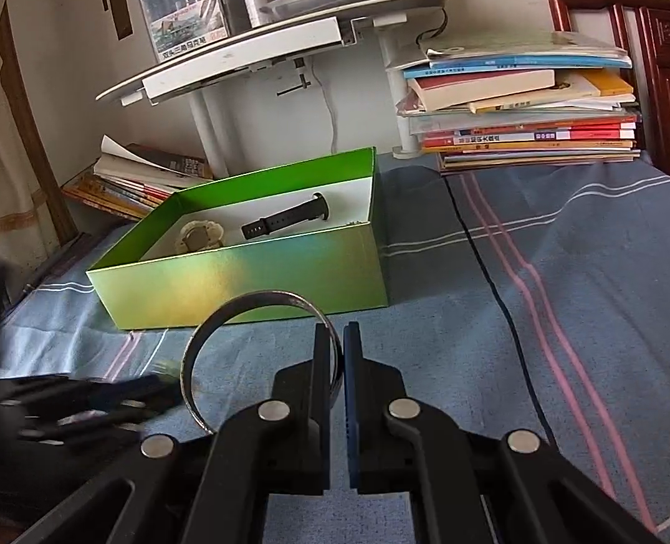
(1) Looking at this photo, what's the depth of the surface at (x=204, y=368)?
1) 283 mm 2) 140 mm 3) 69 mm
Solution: 1
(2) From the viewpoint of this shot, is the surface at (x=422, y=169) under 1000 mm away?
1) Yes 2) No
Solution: 1
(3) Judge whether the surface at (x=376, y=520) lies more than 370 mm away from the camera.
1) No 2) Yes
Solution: 1
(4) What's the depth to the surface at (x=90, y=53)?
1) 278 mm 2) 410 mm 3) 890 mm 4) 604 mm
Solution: 4
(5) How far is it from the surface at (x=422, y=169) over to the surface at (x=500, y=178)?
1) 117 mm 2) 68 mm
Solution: 1
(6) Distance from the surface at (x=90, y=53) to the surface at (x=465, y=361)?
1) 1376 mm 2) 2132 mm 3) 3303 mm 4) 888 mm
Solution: 4
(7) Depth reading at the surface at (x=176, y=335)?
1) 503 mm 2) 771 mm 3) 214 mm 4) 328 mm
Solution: 4
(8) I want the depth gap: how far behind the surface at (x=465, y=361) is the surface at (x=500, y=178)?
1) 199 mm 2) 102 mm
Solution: 1
